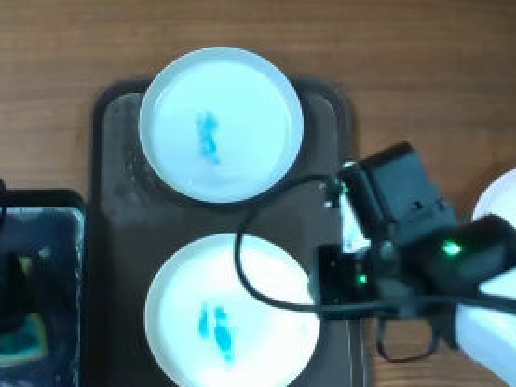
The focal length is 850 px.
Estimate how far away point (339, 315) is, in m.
0.723
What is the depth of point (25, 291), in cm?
80.7
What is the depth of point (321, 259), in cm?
72.5
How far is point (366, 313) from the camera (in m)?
0.729
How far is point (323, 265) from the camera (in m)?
0.723
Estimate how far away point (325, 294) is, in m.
0.722
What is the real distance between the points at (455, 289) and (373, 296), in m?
0.155
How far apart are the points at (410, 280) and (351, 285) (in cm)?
15.6
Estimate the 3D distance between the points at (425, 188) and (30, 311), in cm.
38.5
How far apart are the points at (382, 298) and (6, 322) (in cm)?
34.9
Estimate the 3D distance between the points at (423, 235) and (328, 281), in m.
0.128
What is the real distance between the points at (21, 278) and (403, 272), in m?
0.382
